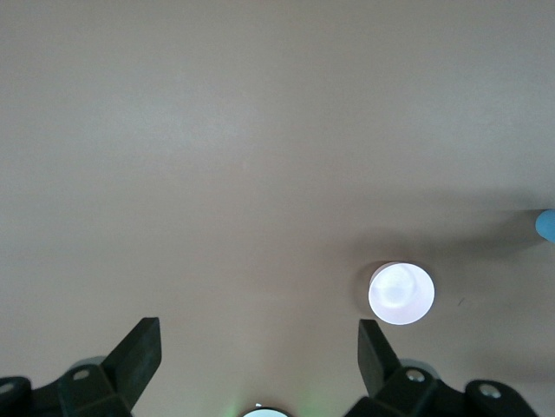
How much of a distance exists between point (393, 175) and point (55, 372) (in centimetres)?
81.8

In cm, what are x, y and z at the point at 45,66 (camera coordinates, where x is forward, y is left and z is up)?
(61.2, 43.1, 26.7)

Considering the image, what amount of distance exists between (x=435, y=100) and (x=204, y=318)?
1.989 ft

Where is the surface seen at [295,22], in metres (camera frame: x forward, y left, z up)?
(0.580, -0.026, 0.330)

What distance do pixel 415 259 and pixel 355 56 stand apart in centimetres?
39.1

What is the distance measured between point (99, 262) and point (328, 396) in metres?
0.549

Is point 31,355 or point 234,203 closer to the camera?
point 234,203

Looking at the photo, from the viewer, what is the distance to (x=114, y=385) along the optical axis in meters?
0.113

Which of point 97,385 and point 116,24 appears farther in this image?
point 116,24

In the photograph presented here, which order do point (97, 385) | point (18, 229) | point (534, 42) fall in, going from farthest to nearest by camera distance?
point (18, 229) → point (534, 42) → point (97, 385)

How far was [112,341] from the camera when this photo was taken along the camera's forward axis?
0.705m

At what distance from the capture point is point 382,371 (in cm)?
11.5

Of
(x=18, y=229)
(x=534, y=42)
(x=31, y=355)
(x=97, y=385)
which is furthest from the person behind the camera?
(x=31, y=355)

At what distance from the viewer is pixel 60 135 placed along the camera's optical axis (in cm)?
63.3

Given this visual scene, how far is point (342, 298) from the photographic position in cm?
66.6

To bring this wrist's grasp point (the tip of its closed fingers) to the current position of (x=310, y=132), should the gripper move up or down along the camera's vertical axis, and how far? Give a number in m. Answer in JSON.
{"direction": "up", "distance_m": 0.207}

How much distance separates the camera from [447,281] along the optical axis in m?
0.650

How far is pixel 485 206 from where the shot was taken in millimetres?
622

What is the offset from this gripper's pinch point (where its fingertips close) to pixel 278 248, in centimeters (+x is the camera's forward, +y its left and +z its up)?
(49.0, -0.8, -0.9)

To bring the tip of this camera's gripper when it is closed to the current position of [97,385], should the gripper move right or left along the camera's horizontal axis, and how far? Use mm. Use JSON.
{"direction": "left", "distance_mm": 44}

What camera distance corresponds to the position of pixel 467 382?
686 mm

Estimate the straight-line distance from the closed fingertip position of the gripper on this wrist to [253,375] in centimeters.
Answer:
61.1

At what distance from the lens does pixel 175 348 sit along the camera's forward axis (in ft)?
2.300

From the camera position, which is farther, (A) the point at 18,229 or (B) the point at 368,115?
(A) the point at 18,229

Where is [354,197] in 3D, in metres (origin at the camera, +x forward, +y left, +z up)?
(0.630, -0.139, 0.027)

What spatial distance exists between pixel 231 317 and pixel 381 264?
31.8cm

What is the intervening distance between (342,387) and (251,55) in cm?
67.9
